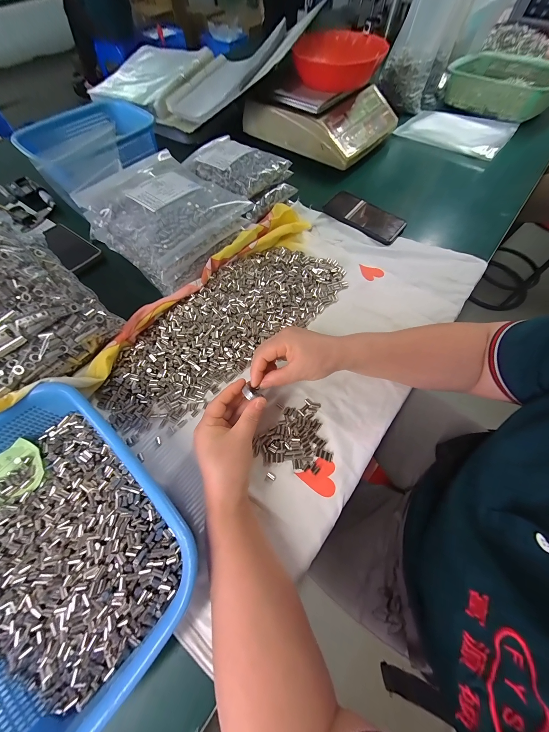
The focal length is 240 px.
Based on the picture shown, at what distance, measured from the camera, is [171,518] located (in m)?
0.22

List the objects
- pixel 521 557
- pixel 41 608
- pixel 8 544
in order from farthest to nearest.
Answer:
pixel 8 544, pixel 41 608, pixel 521 557

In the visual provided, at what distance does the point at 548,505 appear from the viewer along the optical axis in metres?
0.17

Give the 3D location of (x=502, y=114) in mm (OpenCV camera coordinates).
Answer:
(604, -666, 641)

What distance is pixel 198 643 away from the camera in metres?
0.23

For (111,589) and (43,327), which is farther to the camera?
(43,327)

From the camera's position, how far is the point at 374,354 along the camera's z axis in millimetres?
283

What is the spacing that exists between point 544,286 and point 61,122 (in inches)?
74.27

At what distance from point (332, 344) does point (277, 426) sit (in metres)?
0.13

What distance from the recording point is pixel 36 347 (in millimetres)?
269

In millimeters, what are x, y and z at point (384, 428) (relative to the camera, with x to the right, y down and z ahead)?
(145, 82, 318)

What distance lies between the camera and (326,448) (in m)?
0.31

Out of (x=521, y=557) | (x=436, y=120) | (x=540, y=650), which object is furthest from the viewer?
(x=436, y=120)

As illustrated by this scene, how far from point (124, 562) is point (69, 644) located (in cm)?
7.0

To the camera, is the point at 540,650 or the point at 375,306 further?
the point at 375,306

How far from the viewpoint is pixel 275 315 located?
0.39 m

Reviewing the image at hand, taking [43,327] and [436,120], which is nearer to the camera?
[43,327]

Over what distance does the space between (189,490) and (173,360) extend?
176mm

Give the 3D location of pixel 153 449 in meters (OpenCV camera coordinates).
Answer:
(-0.155, 0.107, 0.310)

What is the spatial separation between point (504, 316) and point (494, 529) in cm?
159.5

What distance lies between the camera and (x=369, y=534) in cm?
38.1

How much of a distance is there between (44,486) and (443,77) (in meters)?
1.31

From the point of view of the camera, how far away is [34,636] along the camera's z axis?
0.688 feet
